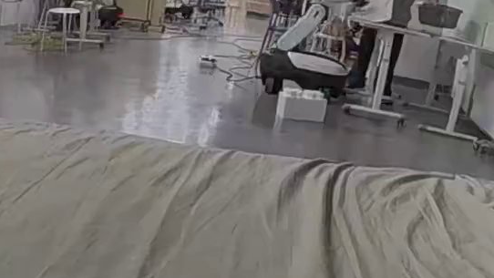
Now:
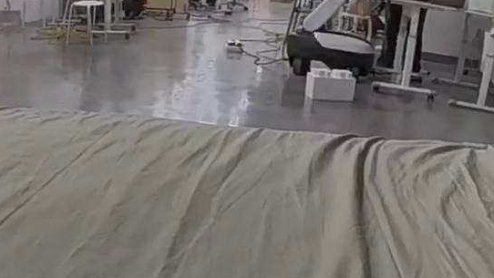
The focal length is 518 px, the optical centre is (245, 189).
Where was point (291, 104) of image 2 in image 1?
[261, 122]
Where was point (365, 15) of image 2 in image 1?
[340, 36]
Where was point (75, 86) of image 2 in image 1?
[46, 93]
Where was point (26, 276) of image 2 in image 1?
out of view
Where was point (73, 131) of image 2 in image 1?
[46, 145]
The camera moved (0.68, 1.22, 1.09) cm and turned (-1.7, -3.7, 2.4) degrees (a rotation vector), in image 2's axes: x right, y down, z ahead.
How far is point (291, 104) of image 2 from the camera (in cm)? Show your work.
Same point in image 1: (261, 122)
Lens distortion: small
Without the rotation = (261, 122) rotated by (1.7, 3.7, -2.4) degrees = (292, 105)
Shift in x = 292 − 291 = 1 px, too small to triangulate
Depth ≈ 342.4 cm
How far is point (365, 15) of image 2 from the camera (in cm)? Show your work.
Same point in image 1: (340, 36)
Lens distortion: too large to triangulate
Depth ≈ 438.0 cm
